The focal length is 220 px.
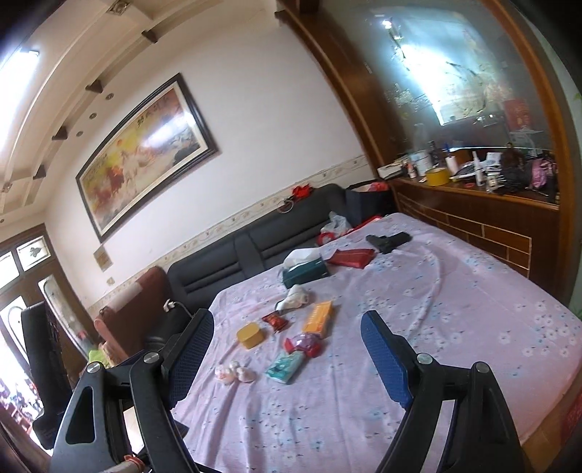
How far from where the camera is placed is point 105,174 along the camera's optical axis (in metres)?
1.852

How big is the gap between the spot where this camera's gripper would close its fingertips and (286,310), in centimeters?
51.7

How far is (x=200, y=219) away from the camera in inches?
79.92

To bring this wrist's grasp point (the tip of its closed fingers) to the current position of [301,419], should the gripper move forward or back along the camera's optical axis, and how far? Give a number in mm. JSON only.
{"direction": "forward", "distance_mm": 162}

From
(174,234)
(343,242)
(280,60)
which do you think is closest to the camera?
(343,242)

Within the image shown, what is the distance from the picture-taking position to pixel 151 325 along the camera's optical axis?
1719 mm

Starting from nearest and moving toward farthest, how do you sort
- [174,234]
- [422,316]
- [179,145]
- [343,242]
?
[422,316] → [343,242] → [179,145] → [174,234]

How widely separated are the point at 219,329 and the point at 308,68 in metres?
2.111

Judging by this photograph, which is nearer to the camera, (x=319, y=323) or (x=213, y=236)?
(x=319, y=323)

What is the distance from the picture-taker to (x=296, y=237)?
5.744 feet

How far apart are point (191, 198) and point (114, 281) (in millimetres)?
1713

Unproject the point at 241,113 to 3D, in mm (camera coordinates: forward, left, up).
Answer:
(1686, 401, 1235)

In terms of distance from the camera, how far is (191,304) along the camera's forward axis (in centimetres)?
189.9

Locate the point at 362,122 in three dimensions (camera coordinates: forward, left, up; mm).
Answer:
(1240, -499, 862)

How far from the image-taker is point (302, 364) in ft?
1.358

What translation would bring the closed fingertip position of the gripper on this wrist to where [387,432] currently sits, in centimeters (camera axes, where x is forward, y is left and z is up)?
(7.7, -13.7, -20.9)

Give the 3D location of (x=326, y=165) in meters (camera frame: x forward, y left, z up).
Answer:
(1.826, -0.349, 0.763)

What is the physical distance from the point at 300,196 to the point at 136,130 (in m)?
1.897

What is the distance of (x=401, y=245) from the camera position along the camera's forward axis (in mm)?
641

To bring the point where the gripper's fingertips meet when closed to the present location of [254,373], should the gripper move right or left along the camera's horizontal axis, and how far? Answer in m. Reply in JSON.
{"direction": "left", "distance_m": 0.074}

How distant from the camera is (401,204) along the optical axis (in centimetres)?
130.8

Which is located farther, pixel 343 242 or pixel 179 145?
pixel 179 145

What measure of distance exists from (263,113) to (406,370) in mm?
2066

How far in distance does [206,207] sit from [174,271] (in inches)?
28.01

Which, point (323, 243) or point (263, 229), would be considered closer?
point (323, 243)

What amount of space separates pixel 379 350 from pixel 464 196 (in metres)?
0.773

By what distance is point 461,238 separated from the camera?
678 millimetres
